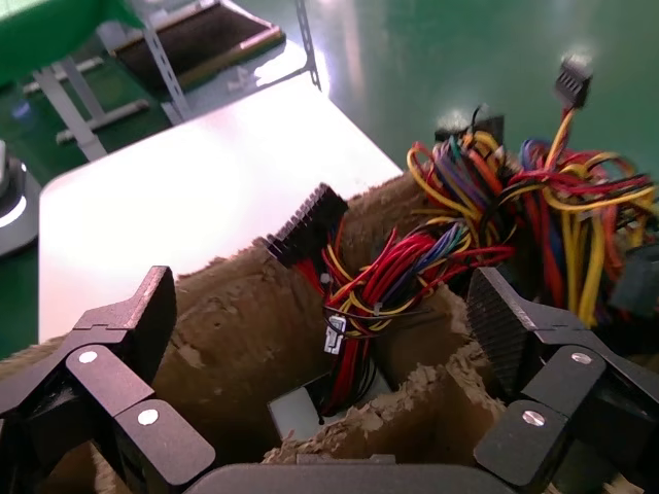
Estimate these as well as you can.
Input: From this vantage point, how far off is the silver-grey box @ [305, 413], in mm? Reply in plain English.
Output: The camera is separated from the silver-grey box @ [305, 413] by 334 mm.
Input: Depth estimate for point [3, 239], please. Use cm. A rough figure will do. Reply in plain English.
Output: In camera coordinates, point [3, 239] has a depth of 160 cm.
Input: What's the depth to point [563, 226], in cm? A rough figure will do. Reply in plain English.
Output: The z-distance from the camera to point [563, 226] is 22 cm.
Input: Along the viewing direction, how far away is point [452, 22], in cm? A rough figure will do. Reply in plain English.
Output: The distance between the lens and point [452, 22] is 247 cm.
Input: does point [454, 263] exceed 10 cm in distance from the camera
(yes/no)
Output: yes
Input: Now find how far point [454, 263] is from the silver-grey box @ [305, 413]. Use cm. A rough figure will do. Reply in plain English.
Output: The distance from the silver-grey box @ [305, 413] to point [454, 263] is 17 cm.
